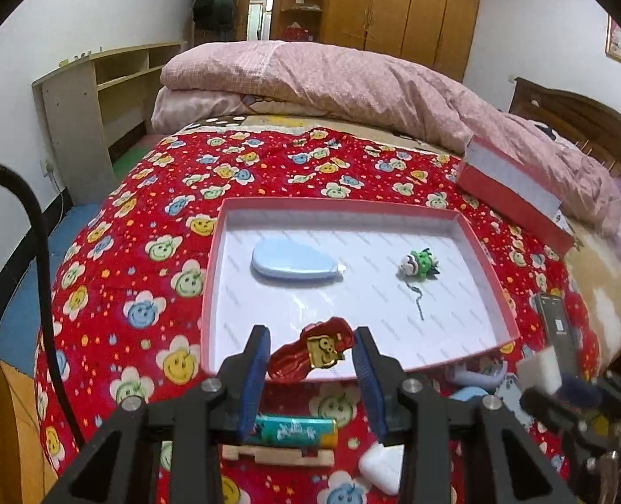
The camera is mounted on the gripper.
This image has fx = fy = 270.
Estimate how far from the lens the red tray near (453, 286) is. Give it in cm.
26.4
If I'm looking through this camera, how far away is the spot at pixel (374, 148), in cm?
50.9
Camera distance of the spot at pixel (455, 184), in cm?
46.2
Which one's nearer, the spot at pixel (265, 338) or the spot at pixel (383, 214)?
spot at pixel (265, 338)
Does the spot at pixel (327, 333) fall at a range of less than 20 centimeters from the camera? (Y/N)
Y
